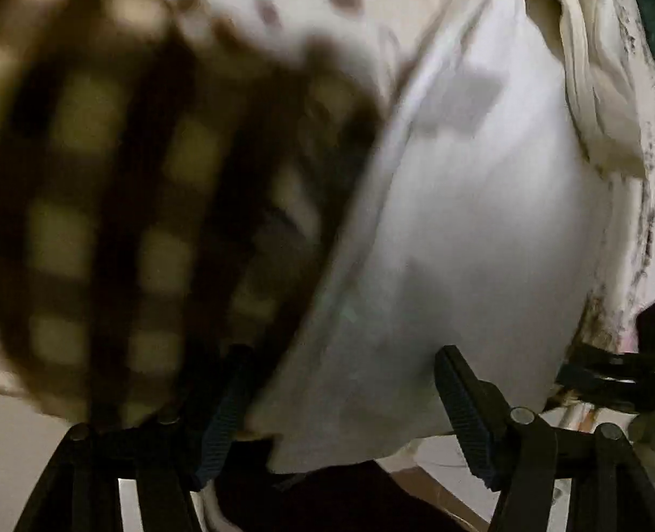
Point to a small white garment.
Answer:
(459, 231)

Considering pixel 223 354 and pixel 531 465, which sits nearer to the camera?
pixel 531 465

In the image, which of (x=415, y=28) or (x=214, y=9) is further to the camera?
(x=415, y=28)

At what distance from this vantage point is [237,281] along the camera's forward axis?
0.318ft

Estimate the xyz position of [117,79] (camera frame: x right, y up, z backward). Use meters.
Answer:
(-0.057, 0.049, -0.063)

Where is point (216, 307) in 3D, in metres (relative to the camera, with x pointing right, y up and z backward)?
(-0.034, -0.013, -0.096)

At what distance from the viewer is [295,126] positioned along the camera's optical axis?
0.297 feet

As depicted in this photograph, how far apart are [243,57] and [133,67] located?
3.2 centimetres

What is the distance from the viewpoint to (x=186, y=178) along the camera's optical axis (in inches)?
3.20

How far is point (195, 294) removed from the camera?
0.302 ft

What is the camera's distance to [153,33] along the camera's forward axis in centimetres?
6.3

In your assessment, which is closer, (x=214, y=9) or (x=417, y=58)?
(x=214, y=9)

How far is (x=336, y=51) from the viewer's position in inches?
3.45

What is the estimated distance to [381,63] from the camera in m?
0.095

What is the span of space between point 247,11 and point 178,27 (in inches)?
0.82

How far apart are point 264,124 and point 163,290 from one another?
0.184 feet

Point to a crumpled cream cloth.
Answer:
(593, 59)

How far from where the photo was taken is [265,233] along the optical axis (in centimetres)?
9.7
